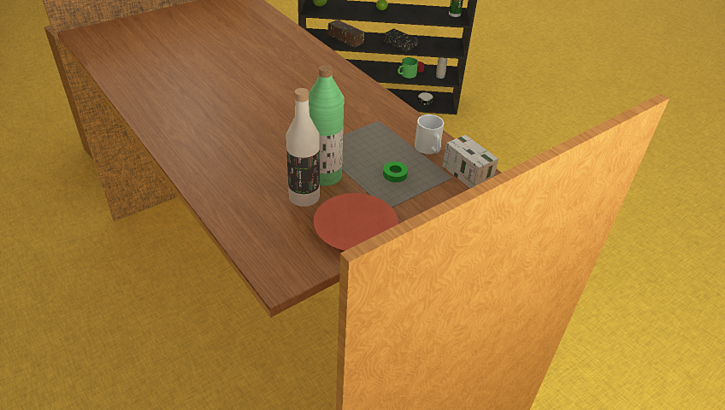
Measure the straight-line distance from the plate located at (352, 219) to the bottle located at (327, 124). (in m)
roughly 0.23 metres
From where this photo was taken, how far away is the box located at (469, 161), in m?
I'd say 1.52 metres.
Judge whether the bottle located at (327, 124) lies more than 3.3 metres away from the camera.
No
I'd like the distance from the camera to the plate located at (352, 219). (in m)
Roughly 1.45 metres from the viewpoint.
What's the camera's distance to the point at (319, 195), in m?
About 1.50 metres from the camera.
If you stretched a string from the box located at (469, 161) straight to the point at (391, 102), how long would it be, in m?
Just about 0.42 metres.
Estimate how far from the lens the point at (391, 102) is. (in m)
Approximately 1.84 metres.
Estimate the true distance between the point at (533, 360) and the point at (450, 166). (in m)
Best guess: 0.57 metres.
